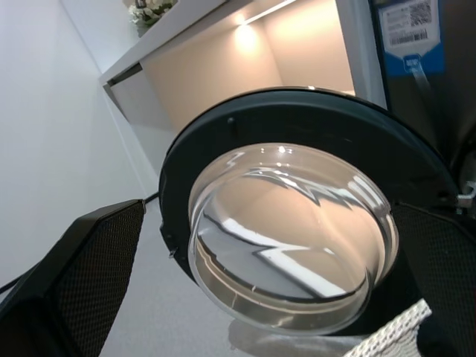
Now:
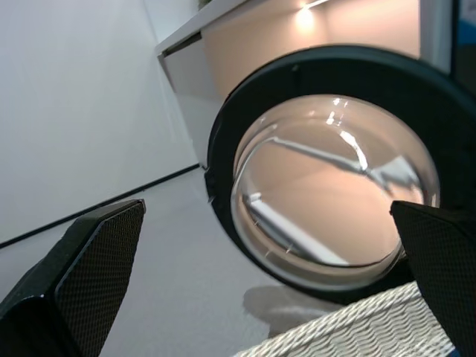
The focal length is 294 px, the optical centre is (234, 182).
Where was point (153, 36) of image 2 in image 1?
[95, 67]
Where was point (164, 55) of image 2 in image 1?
[110, 84]
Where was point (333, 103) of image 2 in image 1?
[274, 151]
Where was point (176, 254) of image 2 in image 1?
[153, 293]
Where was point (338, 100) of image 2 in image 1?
[278, 148]
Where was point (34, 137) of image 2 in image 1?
out of view
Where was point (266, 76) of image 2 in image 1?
[202, 130]
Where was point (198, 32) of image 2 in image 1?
[138, 63]
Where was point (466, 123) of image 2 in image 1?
[408, 157]
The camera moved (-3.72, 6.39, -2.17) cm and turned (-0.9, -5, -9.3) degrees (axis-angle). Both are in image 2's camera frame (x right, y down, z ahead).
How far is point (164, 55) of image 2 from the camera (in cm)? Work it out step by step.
Same point in image 1: (110, 84)
Lens distortion: small
With the camera's turn undone = (110, 84) rotated by (0.9, 5, 9.3) degrees = (156, 66)
Parallax in y = 66 - 55 = 11 px
Pixels from centre = 66 - 182 = -116 px
Depth = (focal length · move down - pixels from centre · move ahead) / parallax = (294 · 6.39 - (-116) · (-2.17)) / 11 = (1878.66 - 251.72) / 11 = 1626.94 / 11 = 147.9 cm
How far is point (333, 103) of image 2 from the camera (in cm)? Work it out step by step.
Same point in image 1: (274, 151)
Lens distortion: small
With the camera's turn undone = (274, 151) rotated by (0.9, 5, 9.3) degrees = (305, 155)
Parallax in y = 155 - 103 = 52 px
Pixels from centre = 155 - 182 = -27 px
Depth = (focal length · move down - pixels from centre · move ahead) / parallax = (294 · 6.39 - (-27) · (-2.17)) / 52 = (1878.66 - 58.59) / 52 = 1820.07 / 52 = 35.0 cm
